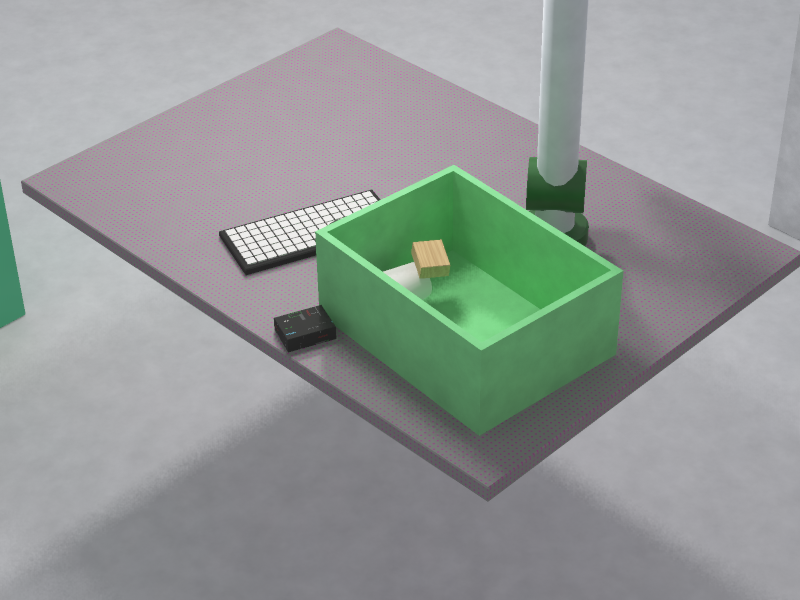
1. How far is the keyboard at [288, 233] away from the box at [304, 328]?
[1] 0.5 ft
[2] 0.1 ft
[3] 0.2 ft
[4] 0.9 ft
[4]
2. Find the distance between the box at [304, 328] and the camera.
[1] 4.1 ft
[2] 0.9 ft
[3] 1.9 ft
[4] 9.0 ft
[4]
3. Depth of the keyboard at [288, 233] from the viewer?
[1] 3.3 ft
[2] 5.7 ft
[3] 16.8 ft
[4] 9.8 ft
[4]
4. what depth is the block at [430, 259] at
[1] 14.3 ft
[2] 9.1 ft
[2]
